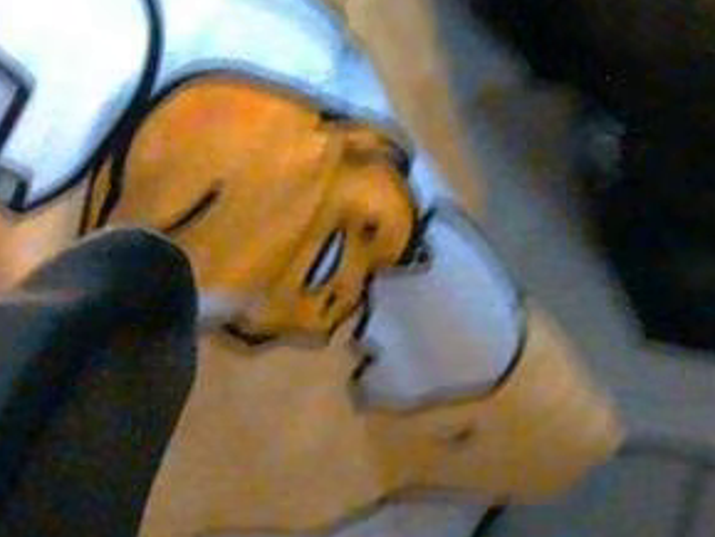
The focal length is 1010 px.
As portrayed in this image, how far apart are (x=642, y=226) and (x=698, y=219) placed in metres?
0.070

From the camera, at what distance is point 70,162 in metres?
0.348

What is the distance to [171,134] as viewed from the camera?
0.358 m

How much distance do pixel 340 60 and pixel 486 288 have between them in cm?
11.3

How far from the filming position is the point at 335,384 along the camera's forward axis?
1.381 feet

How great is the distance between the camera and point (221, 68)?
36.6 cm

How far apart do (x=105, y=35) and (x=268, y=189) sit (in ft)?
0.257

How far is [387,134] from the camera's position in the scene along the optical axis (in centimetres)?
39.4

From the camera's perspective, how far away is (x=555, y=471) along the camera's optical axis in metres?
0.476

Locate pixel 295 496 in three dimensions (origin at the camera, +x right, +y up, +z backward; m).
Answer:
(-0.026, -0.099, -0.455)

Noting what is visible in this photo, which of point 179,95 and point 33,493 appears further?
point 179,95

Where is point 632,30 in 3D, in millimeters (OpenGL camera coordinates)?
(260, 224, -917)

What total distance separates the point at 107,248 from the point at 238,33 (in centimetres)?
29.1

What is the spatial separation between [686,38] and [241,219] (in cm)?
63.5

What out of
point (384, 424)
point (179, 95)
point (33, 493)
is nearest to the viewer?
point (33, 493)

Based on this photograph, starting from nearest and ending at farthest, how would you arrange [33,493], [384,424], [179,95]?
1. [33,493]
2. [179,95]
3. [384,424]

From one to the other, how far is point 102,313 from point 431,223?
32.4 centimetres

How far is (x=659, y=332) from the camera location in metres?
0.981

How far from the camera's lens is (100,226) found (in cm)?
35.5

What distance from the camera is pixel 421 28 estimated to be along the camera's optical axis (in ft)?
1.701

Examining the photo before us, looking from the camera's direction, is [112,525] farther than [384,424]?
No

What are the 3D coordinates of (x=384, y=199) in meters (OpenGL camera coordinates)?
(0.011, 0.027, -0.391)
